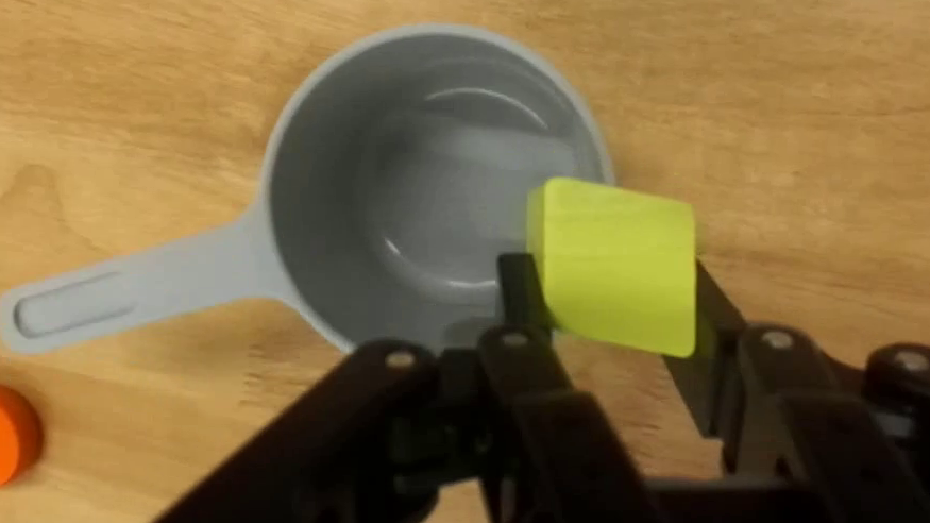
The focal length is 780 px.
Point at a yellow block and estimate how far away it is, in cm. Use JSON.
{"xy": [616, 266], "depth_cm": 15.6}
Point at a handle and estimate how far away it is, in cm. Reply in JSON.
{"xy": [133, 292], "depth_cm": 20.1}
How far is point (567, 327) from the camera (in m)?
0.153
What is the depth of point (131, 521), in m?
0.274
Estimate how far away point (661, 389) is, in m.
0.238
